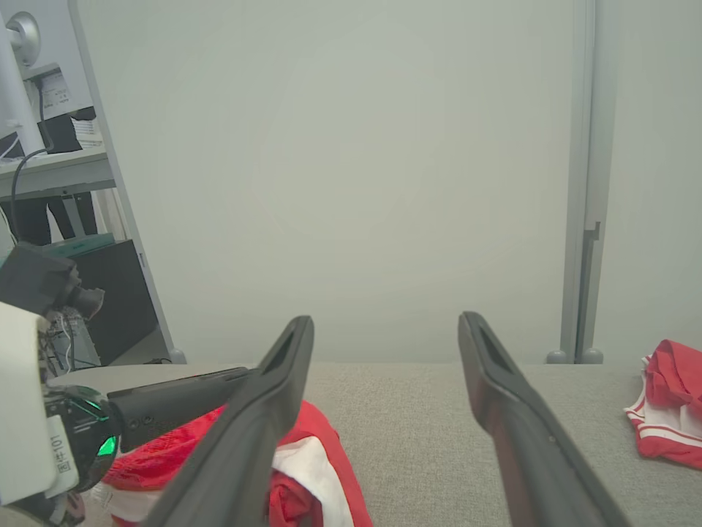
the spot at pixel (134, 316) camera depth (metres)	1.741
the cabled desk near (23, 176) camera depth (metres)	1.010
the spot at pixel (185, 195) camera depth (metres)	0.847
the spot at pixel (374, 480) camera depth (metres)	0.284
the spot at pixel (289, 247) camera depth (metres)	0.808
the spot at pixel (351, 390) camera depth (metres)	0.431
